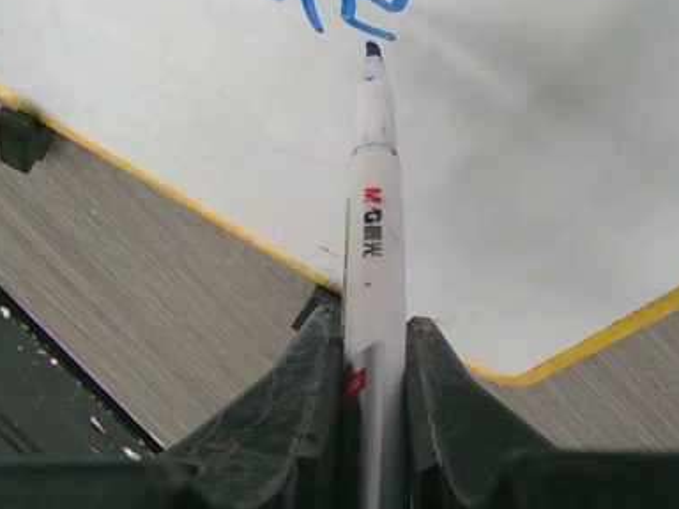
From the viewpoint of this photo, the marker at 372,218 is 12.9 centimeters away.
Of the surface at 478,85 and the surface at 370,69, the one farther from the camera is the surface at 478,85.
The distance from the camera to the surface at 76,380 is 36.3 centimeters.
